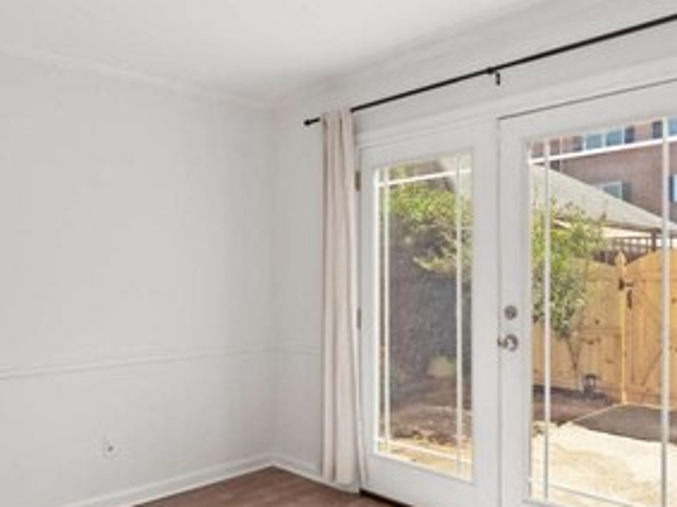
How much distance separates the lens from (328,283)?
13.4 ft

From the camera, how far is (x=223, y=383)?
4340mm

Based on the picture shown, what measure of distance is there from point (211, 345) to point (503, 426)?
1.91 metres

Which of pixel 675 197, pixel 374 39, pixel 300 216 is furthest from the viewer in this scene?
pixel 300 216

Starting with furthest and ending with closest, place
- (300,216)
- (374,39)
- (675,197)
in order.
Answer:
(300,216) > (374,39) > (675,197)

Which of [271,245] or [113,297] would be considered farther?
[271,245]

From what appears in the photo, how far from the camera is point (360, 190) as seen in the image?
13.4ft

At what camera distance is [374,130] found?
398 cm

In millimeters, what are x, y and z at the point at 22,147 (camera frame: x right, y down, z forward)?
(-1662, -553, 3458)

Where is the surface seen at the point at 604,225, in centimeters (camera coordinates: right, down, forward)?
(115, -11, 301)

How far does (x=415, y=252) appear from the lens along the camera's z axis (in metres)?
3.82

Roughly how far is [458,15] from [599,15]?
617 mm

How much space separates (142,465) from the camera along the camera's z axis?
389cm

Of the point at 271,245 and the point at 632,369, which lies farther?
the point at 271,245

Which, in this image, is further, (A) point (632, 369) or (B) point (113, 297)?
(B) point (113, 297)

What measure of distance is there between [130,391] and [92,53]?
191cm

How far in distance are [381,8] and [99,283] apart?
6.93ft

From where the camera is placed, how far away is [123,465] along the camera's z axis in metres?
3.80

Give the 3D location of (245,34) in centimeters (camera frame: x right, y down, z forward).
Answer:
(-48, -109, 340)

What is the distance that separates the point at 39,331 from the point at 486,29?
2.76 metres

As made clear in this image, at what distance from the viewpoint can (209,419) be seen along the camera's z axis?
4245mm

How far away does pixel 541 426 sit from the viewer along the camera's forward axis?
318cm

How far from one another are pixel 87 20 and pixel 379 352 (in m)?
2.37
